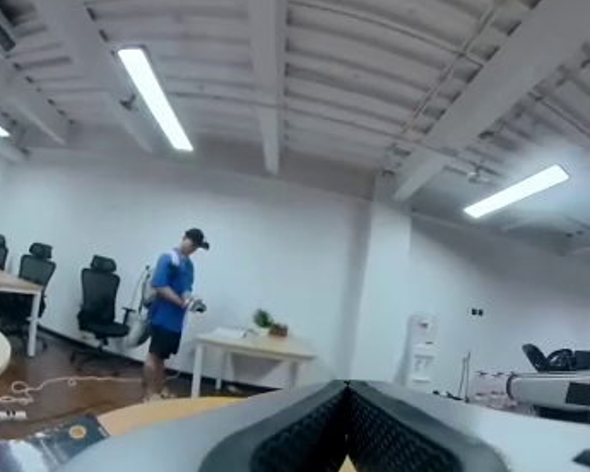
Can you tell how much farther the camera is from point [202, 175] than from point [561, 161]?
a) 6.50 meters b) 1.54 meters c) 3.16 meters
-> b) 1.54 meters
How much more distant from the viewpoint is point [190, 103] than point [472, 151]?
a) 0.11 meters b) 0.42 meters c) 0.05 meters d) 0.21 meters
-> b) 0.42 meters
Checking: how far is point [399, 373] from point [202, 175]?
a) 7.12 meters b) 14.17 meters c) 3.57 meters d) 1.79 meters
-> c) 3.57 meters
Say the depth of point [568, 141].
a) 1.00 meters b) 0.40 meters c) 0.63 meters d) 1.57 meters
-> d) 1.57 meters
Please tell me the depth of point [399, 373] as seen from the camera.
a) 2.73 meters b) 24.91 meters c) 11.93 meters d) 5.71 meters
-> a) 2.73 meters
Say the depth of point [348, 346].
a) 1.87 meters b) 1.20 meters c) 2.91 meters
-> c) 2.91 meters
